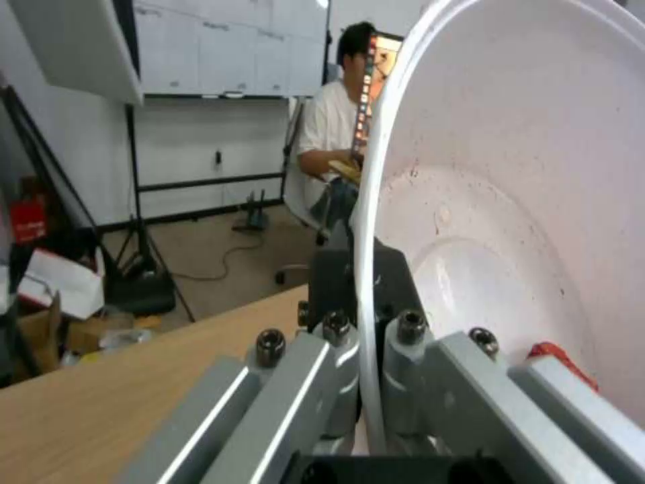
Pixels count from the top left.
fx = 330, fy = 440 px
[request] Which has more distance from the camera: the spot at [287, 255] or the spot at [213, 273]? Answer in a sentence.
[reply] In this photo, of the spot at [213, 273] and the spot at [287, 255], the more distant one is the spot at [287, 255].
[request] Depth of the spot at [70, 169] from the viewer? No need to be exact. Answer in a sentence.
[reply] The spot at [70, 169] has a depth from the camera of 2.3 m.
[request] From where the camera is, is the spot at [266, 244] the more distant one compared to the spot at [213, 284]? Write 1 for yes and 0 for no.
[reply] 1
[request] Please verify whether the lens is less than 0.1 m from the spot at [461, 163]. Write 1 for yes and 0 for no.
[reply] 0
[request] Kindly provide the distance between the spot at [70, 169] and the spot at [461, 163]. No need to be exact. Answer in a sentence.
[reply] The spot at [461, 163] lies at a distance from the spot at [70, 169] of about 2.9 m.
